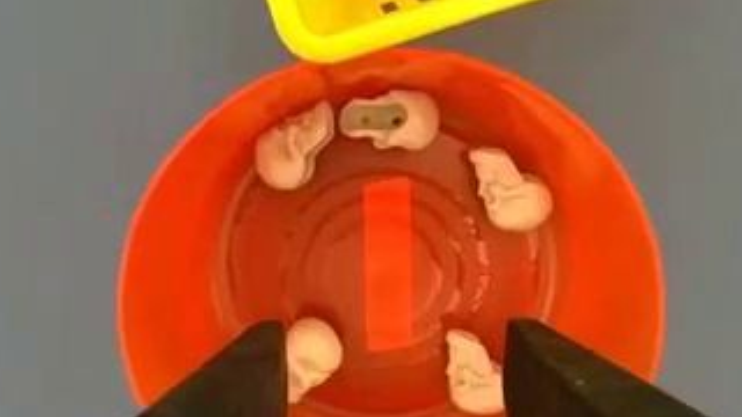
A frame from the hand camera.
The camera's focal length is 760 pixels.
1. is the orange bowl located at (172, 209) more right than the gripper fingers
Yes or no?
No.
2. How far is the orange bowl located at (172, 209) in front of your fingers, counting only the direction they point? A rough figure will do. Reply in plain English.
Only counting the approach direction, the orange bowl located at (172, 209) is forward of the fingertip plane by 0.06 metres.
